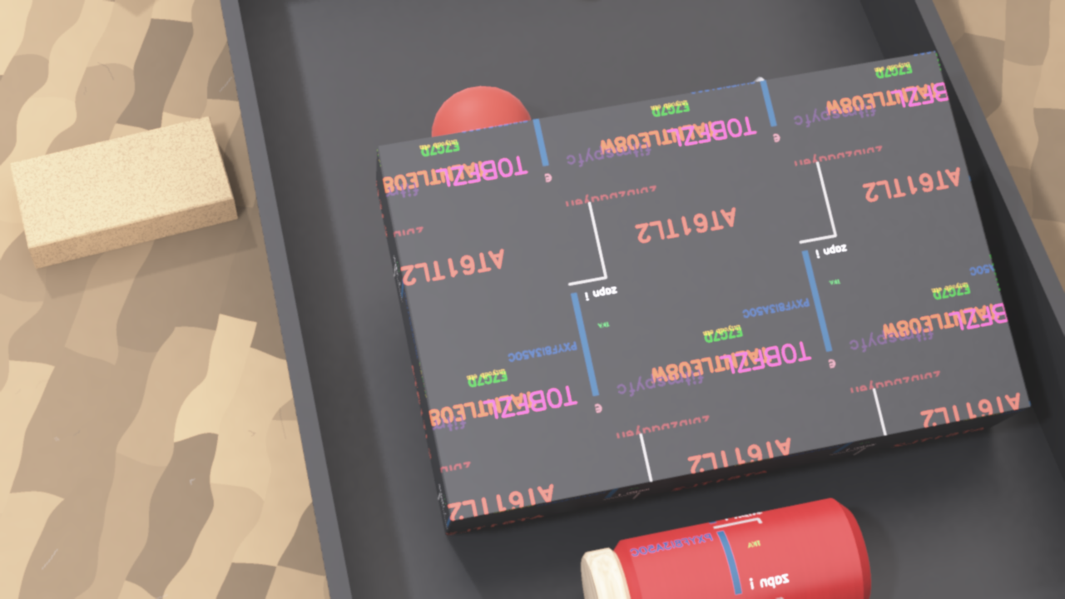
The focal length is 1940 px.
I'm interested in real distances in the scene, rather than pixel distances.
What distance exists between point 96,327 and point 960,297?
0.469 meters

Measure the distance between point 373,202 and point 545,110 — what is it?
122 mm

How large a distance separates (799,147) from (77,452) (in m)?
0.413

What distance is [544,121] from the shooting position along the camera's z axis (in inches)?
39.12

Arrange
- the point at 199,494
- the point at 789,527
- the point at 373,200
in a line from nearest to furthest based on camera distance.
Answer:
the point at 789,527, the point at 199,494, the point at 373,200

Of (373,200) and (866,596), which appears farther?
(373,200)

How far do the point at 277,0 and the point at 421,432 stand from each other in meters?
0.323

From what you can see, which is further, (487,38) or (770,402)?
(487,38)

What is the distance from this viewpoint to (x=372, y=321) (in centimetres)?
107.5

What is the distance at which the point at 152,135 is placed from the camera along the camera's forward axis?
3.679 ft

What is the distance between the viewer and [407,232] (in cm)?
97.3

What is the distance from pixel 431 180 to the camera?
38.62 inches

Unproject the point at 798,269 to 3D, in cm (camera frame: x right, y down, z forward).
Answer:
(13.6, -1.5, 98.7)

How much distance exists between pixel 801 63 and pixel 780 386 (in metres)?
0.284

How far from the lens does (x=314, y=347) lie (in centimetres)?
106.5

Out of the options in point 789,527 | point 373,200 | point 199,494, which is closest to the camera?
point 789,527

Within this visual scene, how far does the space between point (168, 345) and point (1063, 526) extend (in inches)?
19.31

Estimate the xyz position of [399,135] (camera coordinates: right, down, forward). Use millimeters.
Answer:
(-79, -97, 1147)

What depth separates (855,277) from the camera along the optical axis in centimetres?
98.9

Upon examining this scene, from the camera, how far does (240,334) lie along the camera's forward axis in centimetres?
107.3

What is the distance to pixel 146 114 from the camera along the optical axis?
3.797 feet

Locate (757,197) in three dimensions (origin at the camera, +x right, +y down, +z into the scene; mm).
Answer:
(116, -52, 994)
